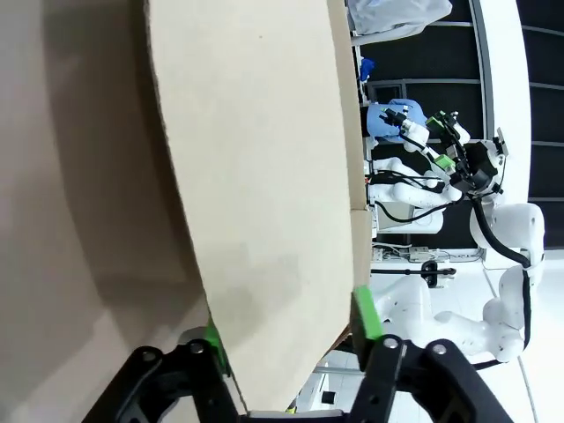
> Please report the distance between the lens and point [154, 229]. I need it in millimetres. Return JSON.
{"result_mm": 177}
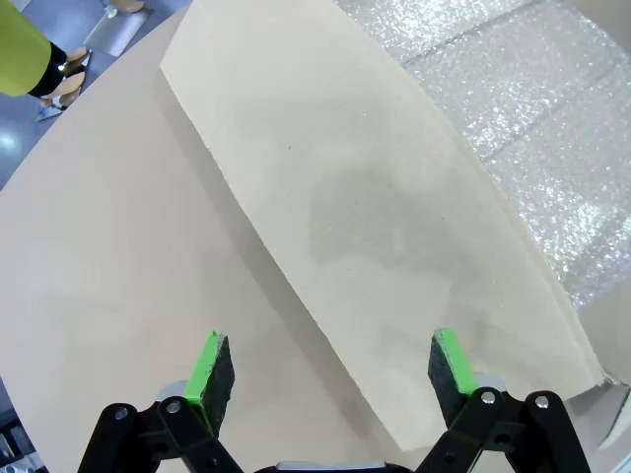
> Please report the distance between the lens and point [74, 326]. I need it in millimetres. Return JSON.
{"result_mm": 267}
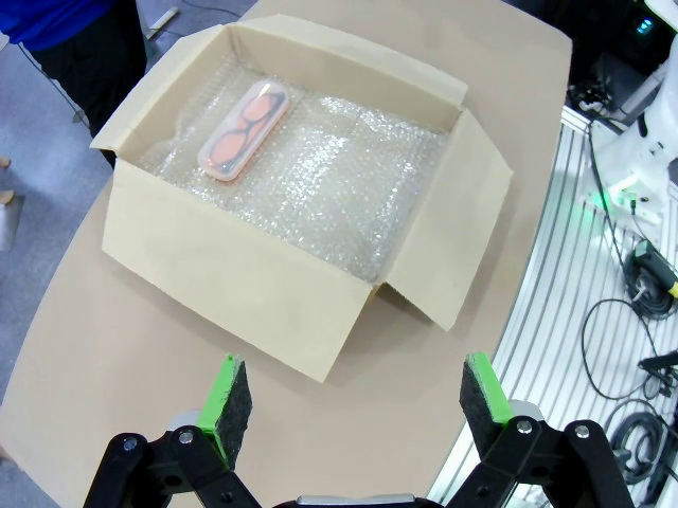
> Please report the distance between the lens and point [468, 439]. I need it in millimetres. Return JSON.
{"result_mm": 537}
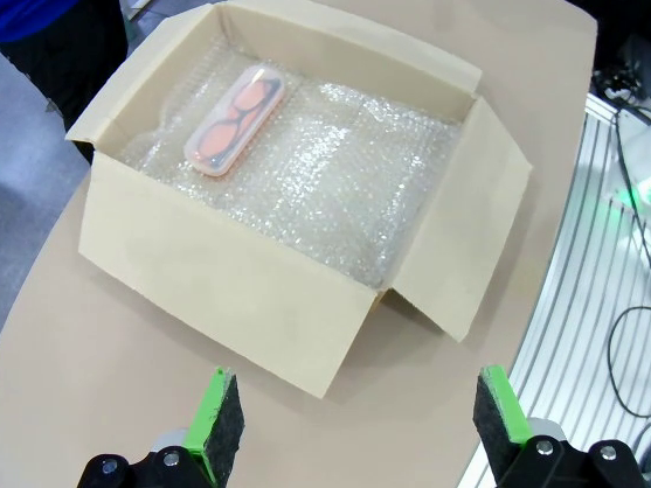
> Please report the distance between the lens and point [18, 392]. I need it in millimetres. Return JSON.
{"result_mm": 424}
